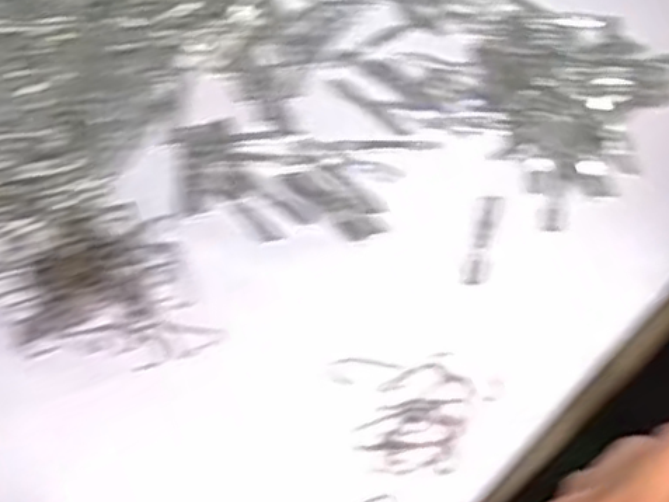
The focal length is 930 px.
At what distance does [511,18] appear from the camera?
66.5 centimetres

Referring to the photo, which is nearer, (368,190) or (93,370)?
(93,370)

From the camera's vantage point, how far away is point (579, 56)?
0.63m

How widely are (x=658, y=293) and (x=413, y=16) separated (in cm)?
27.3

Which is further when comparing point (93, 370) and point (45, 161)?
point (45, 161)

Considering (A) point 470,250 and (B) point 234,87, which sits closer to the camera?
(A) point 470,250

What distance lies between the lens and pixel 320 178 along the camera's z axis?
58.7 centimetres

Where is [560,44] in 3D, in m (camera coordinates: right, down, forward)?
(0.161, -0.148, 0.647)

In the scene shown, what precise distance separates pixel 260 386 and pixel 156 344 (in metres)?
0.06

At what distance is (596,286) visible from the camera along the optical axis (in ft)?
1.76

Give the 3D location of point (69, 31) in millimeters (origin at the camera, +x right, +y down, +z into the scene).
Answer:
(-176, -148, 645)

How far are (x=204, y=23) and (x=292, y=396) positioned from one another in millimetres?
285

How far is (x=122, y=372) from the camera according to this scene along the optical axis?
1.709 ft

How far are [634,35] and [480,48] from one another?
121mm

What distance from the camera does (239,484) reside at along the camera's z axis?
1.595 feet

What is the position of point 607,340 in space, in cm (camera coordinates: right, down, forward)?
(15.3, 5.0, 51.3)

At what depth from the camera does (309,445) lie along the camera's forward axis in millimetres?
496

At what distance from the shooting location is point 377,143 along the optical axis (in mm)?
606

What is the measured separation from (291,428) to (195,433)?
0.05 metres

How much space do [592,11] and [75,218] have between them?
1.294 feet

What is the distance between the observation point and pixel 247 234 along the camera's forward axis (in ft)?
1.86
